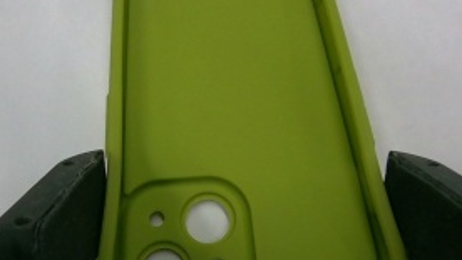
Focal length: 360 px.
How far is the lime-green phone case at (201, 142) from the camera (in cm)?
9.2
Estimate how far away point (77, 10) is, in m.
0.15
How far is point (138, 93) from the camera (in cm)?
10.5
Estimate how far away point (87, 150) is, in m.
0.11
